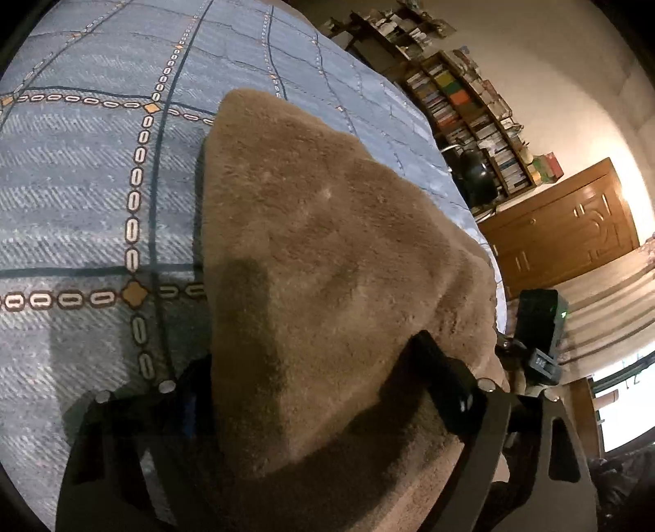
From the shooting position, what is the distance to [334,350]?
0.282 ft

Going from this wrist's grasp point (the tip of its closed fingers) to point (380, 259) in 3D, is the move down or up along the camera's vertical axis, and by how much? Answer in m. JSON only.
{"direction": "up", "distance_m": 0.039}

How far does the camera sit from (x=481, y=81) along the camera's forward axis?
58.19 inches

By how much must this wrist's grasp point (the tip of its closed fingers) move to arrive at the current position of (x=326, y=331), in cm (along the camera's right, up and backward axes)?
(0.1, 1.3, 4.4)

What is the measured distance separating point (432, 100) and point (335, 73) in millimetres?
2224

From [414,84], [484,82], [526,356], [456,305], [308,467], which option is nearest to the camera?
[308,467]

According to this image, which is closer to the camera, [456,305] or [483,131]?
[456,305]

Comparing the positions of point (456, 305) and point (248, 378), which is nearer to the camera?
point (248, 378)

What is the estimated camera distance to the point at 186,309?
101mm

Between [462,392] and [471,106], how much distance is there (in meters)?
2.600

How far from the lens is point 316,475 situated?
0.071m

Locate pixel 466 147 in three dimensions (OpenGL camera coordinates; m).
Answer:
(1.098, 0.940, -1.563)

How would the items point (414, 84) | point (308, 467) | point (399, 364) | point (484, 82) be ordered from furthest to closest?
point (414, 84)
point (484, 82)
point (399, 364)
point (308, 467)

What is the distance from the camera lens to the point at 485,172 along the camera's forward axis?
150.2 cm

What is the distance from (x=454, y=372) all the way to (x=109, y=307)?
136mm

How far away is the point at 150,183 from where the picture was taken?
103 millimetres

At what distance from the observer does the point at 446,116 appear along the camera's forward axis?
185.9cm

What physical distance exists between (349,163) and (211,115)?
116 mm

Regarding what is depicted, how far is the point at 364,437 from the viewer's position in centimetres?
8.5

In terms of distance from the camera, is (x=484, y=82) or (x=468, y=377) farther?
(x=484, y=82)

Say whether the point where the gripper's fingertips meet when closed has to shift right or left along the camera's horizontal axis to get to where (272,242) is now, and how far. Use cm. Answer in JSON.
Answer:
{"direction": "left", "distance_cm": 1.8}

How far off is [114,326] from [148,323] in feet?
0.053

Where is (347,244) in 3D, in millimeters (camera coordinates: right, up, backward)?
(9, 10, -104)

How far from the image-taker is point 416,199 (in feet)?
0.451

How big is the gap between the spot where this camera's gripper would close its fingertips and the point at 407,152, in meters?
0.479

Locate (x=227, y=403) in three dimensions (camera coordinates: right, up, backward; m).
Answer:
(-0.033, -0.045, -0.071)
